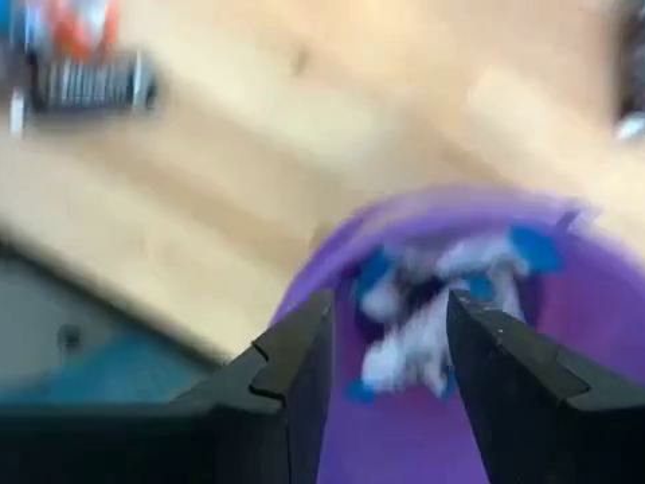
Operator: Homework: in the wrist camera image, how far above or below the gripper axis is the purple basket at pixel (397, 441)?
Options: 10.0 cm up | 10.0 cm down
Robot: 10.0 cm down
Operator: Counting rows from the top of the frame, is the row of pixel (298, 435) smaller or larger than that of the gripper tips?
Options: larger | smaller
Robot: larger
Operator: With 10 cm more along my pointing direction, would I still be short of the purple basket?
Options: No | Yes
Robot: No
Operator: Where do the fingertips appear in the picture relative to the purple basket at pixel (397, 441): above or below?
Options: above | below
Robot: above
